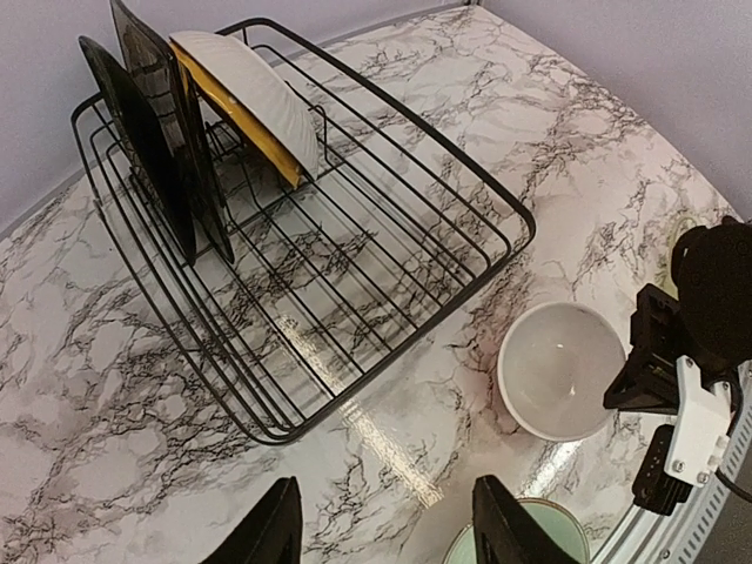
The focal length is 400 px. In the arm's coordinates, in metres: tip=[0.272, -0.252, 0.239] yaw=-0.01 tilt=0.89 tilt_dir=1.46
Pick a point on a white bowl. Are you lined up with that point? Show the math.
White bowl: pixel (562, 370)
Spot straight below the gripper: (357, 481)
Error right in the picture ≈ 0.188 m
Error up in the picture ≈ 0.088 m
Picture right, in the arm's axes = (cos(yaw), sin(yaw)) = (cos(-0.01), sin(-0.01)) = (1.000, -0.010)
Picture up, in the arm's axes = (-sin(yaw), cos(yaw)) = (0.010, 1.000)
Move = error right × picture right + error up × picture up = 0.188 × (1.000, -0.010) + 0.088 × (0.010, 1.000) = (0.189, 0.086) m
New position = tip + move = (0.272, -0.252) + (0.189, 0.086) = (0.461, -0.166) m
Distance to move = √(0.189² + 0.086²) = 0.208 m
Lined up (within 0.02 m)? 0.208 ≥ 0.02, so no
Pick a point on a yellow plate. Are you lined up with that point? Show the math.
Yellow plate: pixel (249, 126)
Spot straight below the gripper: (357, 481)
Error right in the picture ≈ -0.089 m
Error up in the picture ≈ 0.234 m
Picture right, in the arm's axes = (cos(yaw), sin(yaw)) = (cos(-0.01), sin(-0.01)) = (1.000, -0.010)
Picture up, in the arm's axes = (-sin(yaw), cos(yaw)) = (0.010, 1.000)
Move = error right × picture right + error up × picture up = -0.089 × (1.000, -0.010) + 0.234 × (0.010, 1.000) = (-0.087, 0.235) m
New position = tip + move = (0.272, -0.252) + (-0.087, 0.235) = (0.185, -0.017) m
Distance to move = √((-0.087)² + 0.235²) = 0.251 m
Lined up (within 0.02 m)? 0.251 ≥ 0.02, so no
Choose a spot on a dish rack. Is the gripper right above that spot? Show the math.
Dish rack: pixel (353, 270)
Spot straight below the gripper: (357, 481)
Error right in the picture ≈ -0.006 m
Error up in the picture ≈ 0.192 m
Picture right, in the arm's axes = (cos(yaw), sin(yaw)) = (cos(-0.01), sin(-0.01)) = (1.000, -0.010)
Picture up, in the arm's axes = (-sin(yaw), cos(yaw)) = (0.010, 1.000)
Move = error right × picture right + error up × picture up = -0.006 × (1.000, -0.010) + 0.192 × (0.010, 1.000) = (-0.004, 0.192) m
New position = tip + move = (0.272, -0.252) + (-0.004, 0.192) = (0.268, -0.060) m
Distance to move = √((-0.004)² + 0.192²) = 0.192 m
Lined up (within 0.02 m)? 0.192 ≥ 0.02, so no
